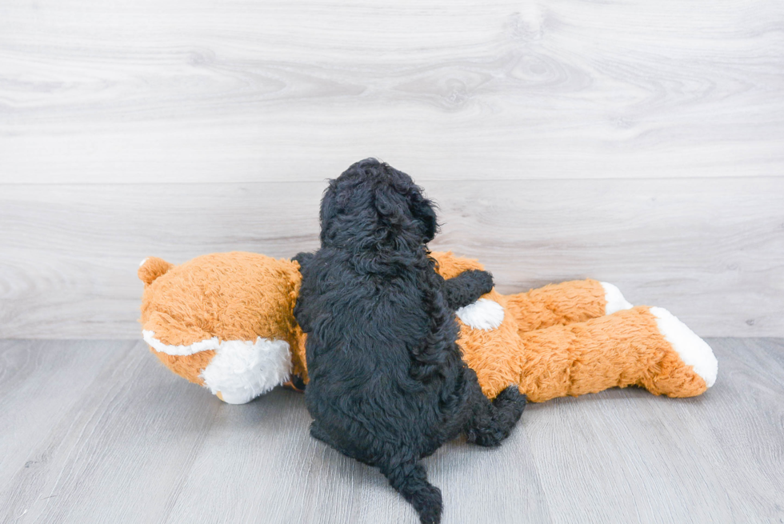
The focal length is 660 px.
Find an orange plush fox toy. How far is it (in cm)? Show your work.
Position in the image: (494, 340)
Edge pixels: (142, 316), (710, 352)
Span in the image = √((710 − 142)² + (352 − 316)²) = 569 px
Physical span ≈ 60.0 cm
Distance from the camera = focal length × physical span / span in the image = 660 × 60.0 / 569 = 69.6 cm
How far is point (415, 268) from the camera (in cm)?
60.2
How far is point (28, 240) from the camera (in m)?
0.822
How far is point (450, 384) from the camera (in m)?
0.599
